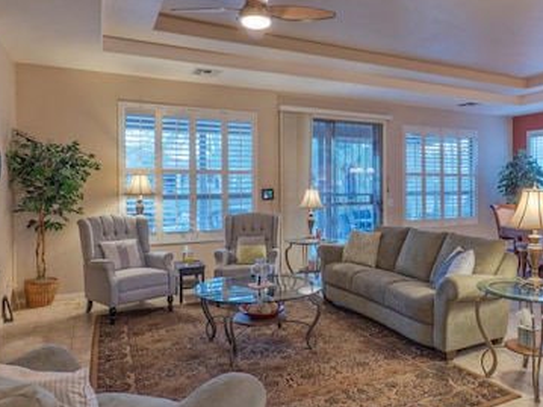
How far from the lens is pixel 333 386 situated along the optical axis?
2948 millimetres

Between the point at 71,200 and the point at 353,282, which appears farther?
the point at 71,200

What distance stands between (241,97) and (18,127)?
264 centimetres

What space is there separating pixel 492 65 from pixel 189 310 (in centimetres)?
514

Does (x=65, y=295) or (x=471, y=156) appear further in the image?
(x=471, y=156)

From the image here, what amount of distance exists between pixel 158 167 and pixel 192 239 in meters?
1.05

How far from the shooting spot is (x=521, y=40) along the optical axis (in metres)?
4.78

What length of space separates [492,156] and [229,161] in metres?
5.25

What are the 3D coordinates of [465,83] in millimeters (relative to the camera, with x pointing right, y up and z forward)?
(2924, 1799, 6402)

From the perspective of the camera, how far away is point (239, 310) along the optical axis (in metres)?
3.92

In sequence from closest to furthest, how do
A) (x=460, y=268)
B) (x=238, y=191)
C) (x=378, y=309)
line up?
(x=460, y=268), (x=378, y=309), (x=238, y=191)

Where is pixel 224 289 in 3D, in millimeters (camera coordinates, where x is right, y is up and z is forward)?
(-367, -708, 3796)

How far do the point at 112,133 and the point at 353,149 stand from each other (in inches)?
141

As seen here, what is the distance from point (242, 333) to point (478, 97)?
5.33m

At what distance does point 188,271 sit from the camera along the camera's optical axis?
5.15 m

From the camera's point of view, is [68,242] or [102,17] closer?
[102,17]

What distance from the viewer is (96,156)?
5.62 metres

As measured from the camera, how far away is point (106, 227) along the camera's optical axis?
502cm

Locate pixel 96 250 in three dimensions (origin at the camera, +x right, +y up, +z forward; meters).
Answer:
(-1.76, -0.47, 4.84)

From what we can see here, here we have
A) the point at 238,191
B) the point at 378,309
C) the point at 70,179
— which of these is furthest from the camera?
the point at 238,191

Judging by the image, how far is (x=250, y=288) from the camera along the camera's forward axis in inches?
147

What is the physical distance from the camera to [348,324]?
13.8ft

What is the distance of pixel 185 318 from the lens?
4.59 metres
